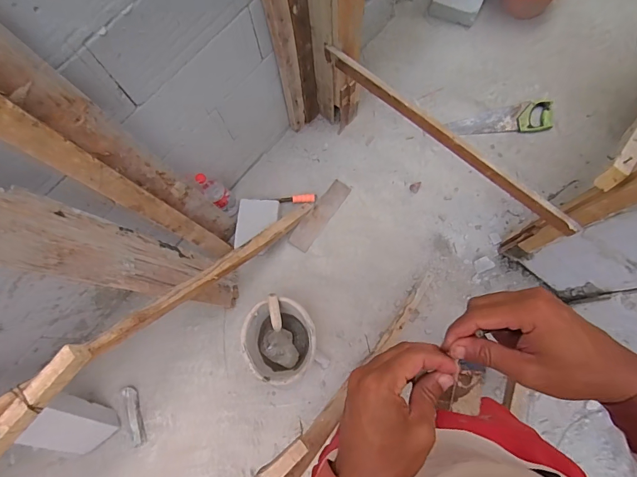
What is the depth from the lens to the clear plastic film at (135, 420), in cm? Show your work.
Opposite edges: (127, 386), (140, 445)
Physical span across the line of sight ≈ 20.8 cm
Span in pixels = √((140 - 127)² + (445 - 386)²) = 60 px
Focal length ≈ 380 px
Distance from the camera = focal length × physical span / span in pixels = 380 × 20.8 / 60 = 131.7 cm
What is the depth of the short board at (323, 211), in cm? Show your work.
Opposite edges: (345, 183), (295, 247)
Physical span across the line of sight ≈ 31.1 cm
Span in pixels = √((345 - 295)² + (247 - 183)²) = 81 px
Distance from the camera = focal length × physical span / span in pixels = 380 × 31.1 / 81 = 145.9 cm
